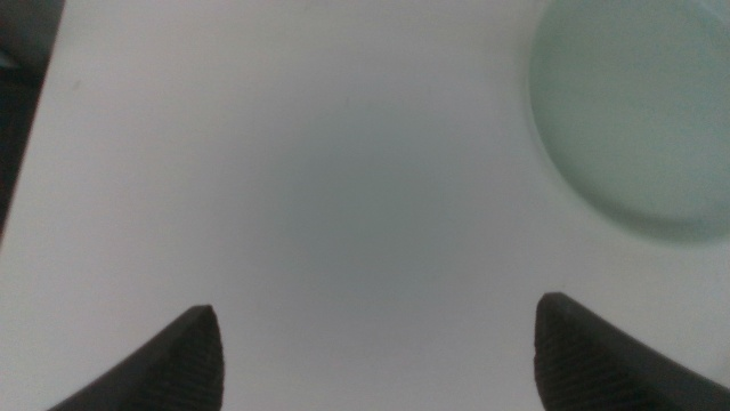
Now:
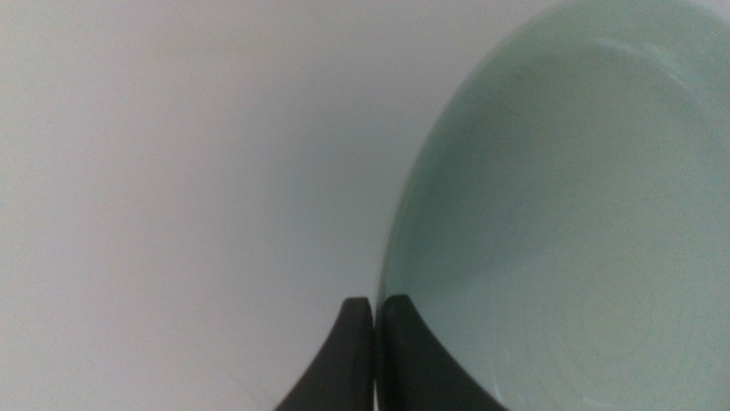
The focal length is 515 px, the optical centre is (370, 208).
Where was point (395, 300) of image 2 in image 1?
on the gripper
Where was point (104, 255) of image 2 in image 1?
[510, 223]
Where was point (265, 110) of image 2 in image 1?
[644, 153]
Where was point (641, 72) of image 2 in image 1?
out of view
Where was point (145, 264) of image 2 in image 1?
[535, 239]
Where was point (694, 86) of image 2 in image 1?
out of view
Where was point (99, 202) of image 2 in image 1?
[516, 185]
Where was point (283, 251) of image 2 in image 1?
[633, 265]
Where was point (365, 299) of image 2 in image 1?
on the gripper
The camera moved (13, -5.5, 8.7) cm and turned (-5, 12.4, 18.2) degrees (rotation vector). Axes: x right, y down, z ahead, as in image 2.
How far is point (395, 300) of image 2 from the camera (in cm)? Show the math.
Match in image 1: it moves with the camera, so can't triangulate
Depth by eye ≈ 11.3 cm
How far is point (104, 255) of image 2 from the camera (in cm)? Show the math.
Match in image 1: (510, 223)
Lens distortion: small
With the camera's turn undone = (510, 223) rotated by (5, -12.4, -18.2) degrees = (388, 153)
Disparity in x = 388 - 104 = 284 px
Pixels from centre = 388 - 370 = 18 px
Depth = (focal length · move right - pixels from centre · move ahead) / disparity = (515 · 13 - 18 · 8.7) / 284 = (6695 - 156.6) / 284 = 6538.4 / 284 = 23.0 cm
